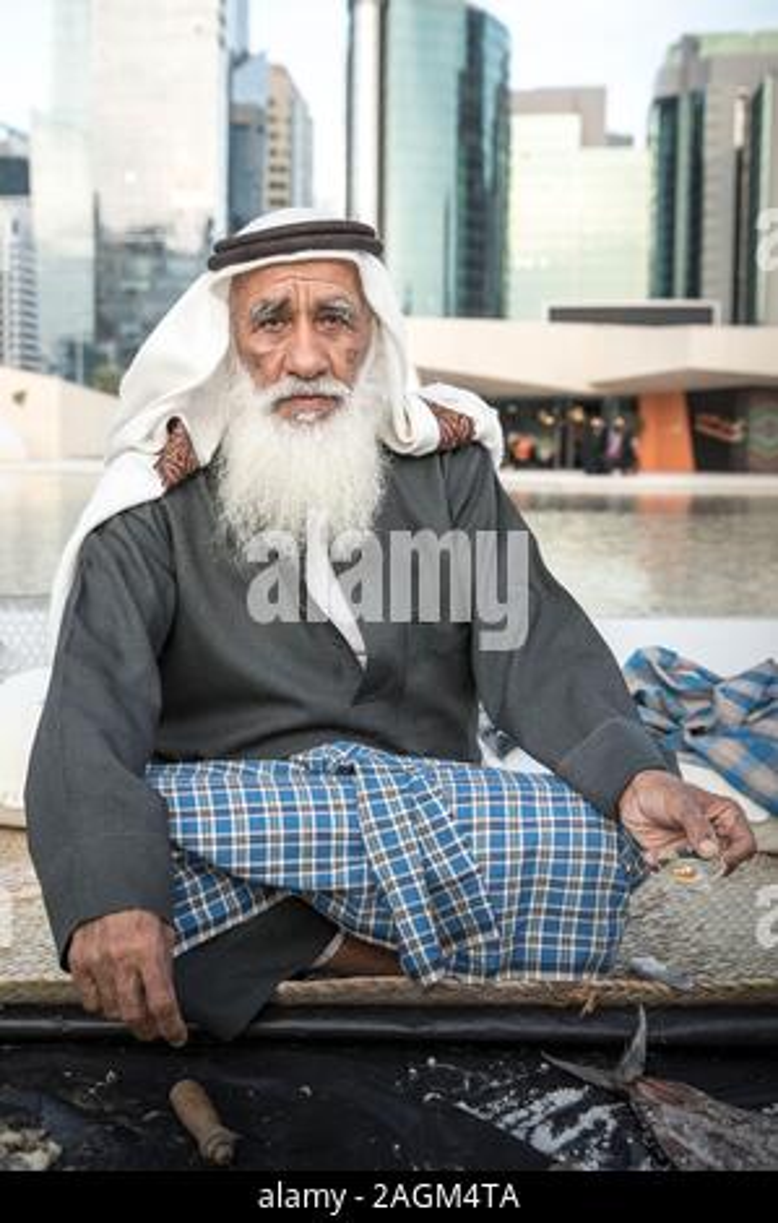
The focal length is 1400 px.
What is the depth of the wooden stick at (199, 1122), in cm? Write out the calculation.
Endpoints: (176, 1082), (230, 1163)
True size ~ 11.0 cm
Size in the image = sqrt((230 - 176)**2 + (1163 - 1082)**2) = 97 px
Depth = focal length * true size / size in the image = 1400 * 11.0 / 97 = 158.8 cm
